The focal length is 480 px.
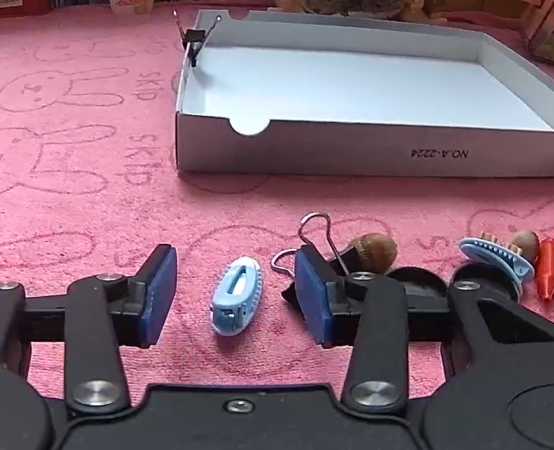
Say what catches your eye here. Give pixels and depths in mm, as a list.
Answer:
- blue clip (236, 303): 168 mm

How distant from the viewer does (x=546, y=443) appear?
0.05 m

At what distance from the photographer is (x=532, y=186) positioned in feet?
0.90

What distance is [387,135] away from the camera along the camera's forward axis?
0.811ft

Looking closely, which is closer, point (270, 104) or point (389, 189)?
point (389, 189)

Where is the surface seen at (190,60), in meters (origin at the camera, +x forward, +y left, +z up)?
(0.329, 0.063, 0.120)

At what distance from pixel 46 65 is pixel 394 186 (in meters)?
0.31

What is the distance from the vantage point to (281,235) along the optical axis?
22.2cm

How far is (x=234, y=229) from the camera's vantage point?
0.22 metres

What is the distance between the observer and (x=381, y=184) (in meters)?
0.26

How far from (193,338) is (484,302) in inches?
4.39

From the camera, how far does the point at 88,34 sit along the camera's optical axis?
0.45 m

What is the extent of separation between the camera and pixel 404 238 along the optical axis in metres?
0.23

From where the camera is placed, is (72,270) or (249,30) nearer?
(72,270)

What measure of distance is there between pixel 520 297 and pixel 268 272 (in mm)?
115

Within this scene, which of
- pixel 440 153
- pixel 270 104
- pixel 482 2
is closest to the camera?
pixel 440 153

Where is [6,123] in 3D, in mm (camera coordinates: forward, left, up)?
(281, 184, 63)

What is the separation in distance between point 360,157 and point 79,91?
0.709ft
